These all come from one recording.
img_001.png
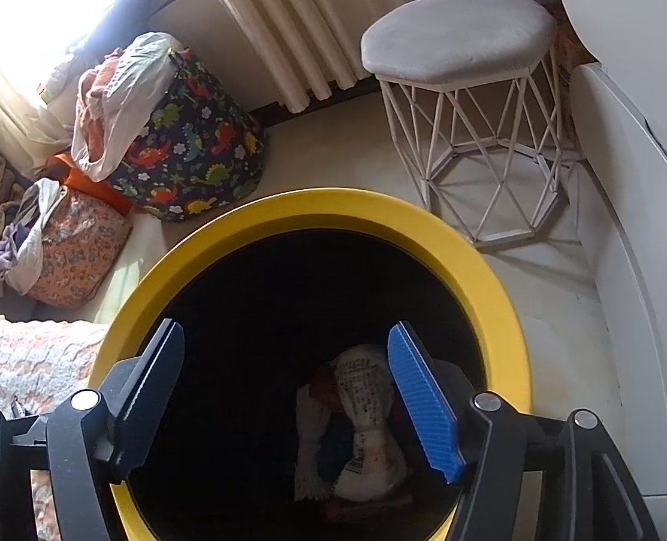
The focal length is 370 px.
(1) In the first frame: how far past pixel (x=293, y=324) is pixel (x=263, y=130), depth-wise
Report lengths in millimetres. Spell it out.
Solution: one thousand four millimetres
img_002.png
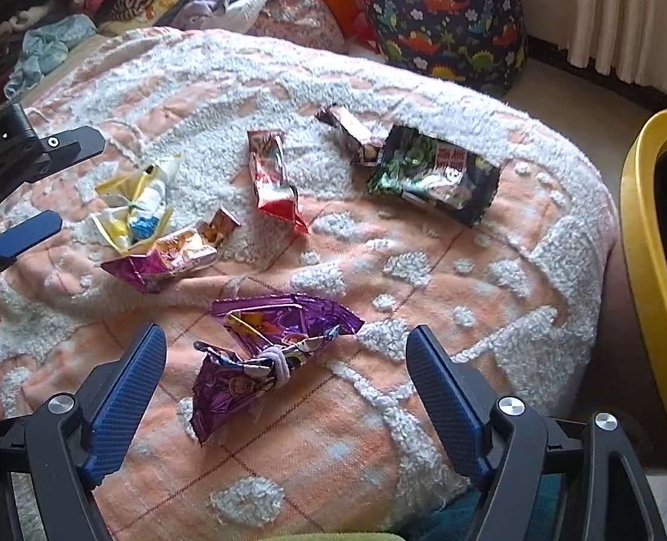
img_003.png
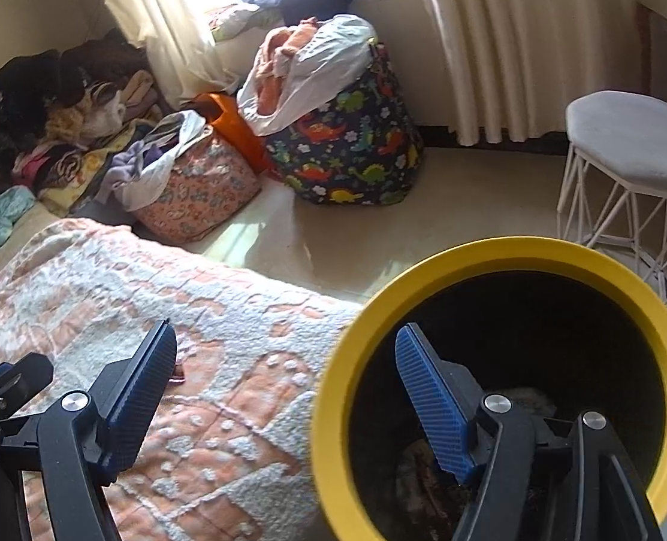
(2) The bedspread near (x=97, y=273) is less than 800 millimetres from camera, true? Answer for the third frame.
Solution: yep
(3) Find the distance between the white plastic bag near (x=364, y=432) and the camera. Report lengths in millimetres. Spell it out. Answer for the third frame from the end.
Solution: three hundred twelve millimetres
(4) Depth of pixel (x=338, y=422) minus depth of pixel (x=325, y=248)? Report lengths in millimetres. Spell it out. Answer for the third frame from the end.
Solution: one hundred twenty-one millimetres
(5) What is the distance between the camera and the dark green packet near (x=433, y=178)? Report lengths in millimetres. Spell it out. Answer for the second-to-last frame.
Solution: one hundred ninety-five millimetres
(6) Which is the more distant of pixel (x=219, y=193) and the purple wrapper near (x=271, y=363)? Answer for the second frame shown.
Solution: pixel (x=219, y=193)
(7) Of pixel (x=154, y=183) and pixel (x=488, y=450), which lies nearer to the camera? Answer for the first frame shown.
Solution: pixel (x=488, y=450)
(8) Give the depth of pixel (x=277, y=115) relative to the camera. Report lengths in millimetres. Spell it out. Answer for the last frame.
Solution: nine hundred eighty-two millimetres
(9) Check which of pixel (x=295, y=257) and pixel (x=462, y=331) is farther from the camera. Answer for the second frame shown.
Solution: pixel (x=295, y=257)
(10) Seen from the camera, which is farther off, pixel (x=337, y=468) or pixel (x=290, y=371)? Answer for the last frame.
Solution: pixel (x=290, y=371)
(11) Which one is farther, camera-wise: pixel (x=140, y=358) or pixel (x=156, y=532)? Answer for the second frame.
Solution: pixel (x=156, y=532)
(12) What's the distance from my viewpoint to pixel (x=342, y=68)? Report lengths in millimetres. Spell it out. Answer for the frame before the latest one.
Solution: two hundred ninety-four millimetres
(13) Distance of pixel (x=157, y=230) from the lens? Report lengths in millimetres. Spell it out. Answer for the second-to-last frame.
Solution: one hundred eighty-three millimetres
